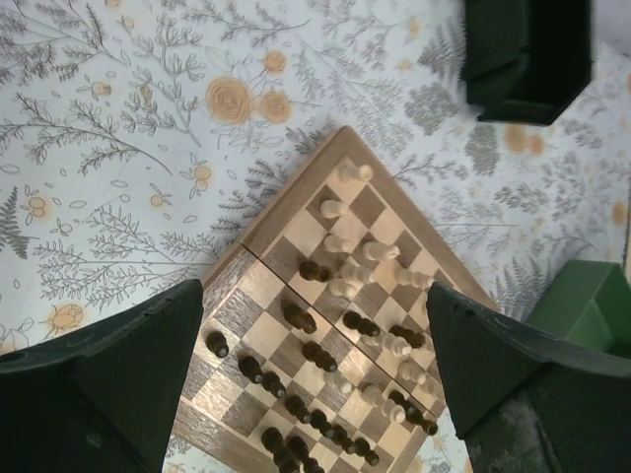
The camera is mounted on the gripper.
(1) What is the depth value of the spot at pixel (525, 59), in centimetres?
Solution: 36.5
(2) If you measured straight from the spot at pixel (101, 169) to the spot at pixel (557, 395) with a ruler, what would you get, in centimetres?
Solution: 30.7
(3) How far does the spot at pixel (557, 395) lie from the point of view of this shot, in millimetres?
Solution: 68
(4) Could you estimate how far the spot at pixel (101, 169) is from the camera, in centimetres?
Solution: 28.3
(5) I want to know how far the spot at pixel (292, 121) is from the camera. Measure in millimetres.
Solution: 348
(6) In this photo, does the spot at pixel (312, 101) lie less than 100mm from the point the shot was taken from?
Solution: Nope
